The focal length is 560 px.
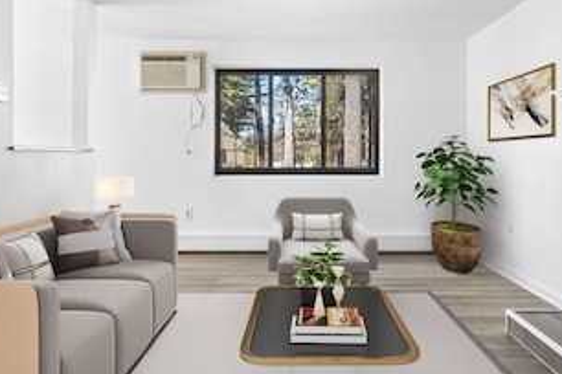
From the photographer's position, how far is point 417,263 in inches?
246

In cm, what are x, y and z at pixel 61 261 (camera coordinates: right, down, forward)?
(-141, 47, 367)

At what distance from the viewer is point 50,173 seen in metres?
4.44

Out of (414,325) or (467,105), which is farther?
(467,105)

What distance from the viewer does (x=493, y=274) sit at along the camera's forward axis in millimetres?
5701

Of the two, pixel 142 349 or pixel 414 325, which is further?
pixel 414 325

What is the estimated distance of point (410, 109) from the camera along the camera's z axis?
6765 mm

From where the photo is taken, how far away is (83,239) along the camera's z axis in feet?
12.2

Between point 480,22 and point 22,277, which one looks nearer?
point 22,277

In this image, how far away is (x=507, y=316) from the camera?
3.79 meters

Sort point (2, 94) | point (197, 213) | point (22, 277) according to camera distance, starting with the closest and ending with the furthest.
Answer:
point (22, 277) → point (2, 94) → point (197, 213)

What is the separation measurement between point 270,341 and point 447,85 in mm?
5082

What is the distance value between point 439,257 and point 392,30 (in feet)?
8.41

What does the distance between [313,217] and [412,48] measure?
108 inches

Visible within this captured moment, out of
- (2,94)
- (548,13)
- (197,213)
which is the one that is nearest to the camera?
(2,94)

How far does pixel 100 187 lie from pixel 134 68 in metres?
2.42

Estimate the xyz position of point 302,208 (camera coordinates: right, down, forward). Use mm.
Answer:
(216, 200, 5620)

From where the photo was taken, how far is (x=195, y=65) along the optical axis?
6.58 m

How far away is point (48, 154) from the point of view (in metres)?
4.41

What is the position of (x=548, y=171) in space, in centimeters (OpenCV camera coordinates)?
(226, -14, 466)

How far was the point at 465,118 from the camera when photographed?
22.2 feet

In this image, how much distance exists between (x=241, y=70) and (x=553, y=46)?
358cm

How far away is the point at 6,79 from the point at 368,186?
4.27 metres
